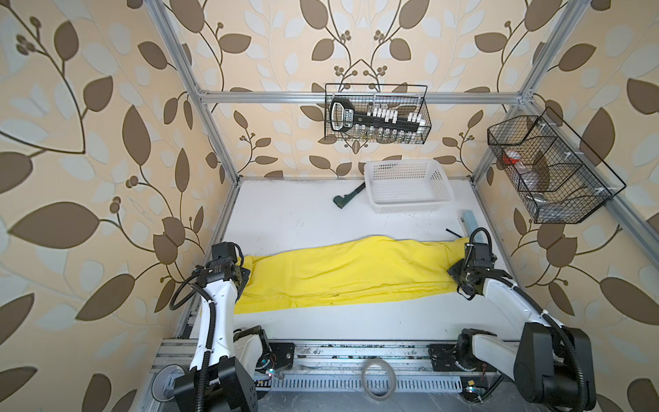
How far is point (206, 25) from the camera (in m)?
0.78
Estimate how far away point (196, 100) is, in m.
0.93
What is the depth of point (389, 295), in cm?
86.6
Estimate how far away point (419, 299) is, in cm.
86.4
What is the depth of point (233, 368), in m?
0.40
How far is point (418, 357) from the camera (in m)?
0.77
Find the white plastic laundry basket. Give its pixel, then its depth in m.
(406, 185), 1.207 m
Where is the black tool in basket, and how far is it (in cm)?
(344, 116), 86.6 cm
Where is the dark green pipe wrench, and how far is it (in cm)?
(340, 201), 112.8 cm
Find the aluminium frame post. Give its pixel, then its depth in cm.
(574, 9), 71.9 cm
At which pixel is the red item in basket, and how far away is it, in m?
(506, 159), 0.837 m
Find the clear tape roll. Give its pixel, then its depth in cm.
(393, 378), 68.6 cm
